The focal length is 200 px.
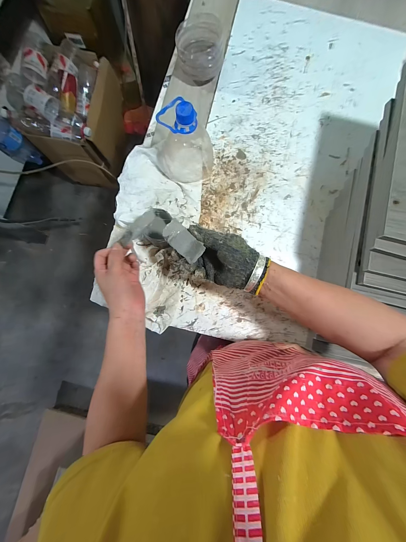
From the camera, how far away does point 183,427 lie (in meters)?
0.205

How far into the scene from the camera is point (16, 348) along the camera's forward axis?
1.433 metres

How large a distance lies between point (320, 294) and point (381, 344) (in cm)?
8.5

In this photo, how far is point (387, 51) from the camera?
19.94 inches

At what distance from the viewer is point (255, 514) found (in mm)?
136

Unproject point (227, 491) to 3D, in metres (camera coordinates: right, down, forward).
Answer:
(0.018, 0.162, 0.149)

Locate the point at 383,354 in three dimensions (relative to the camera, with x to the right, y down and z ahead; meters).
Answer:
(0.219, 0.102, 0.247)

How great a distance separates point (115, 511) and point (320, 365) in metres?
0.217

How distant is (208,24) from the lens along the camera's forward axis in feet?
1.432

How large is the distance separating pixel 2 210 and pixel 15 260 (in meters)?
0.458

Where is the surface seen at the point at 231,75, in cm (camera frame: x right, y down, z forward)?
(6.8, -46.9, 48.5)

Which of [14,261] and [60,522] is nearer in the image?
[60,522]

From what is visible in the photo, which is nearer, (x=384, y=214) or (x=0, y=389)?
(x=384, y=214)

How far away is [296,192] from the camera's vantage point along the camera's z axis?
0.463m

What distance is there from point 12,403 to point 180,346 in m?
1.156

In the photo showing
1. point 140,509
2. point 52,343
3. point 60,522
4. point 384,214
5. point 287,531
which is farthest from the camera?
point 52,343

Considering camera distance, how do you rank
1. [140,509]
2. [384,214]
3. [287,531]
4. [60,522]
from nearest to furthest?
[287,531], [140,509], [60,522], [384,214]

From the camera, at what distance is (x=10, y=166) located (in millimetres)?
1002

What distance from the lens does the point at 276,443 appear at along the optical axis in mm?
173

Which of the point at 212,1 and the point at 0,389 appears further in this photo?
the point at 0,389

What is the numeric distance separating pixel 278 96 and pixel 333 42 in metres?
0.209

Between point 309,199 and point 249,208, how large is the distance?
143mm

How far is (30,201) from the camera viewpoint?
52.16 inches
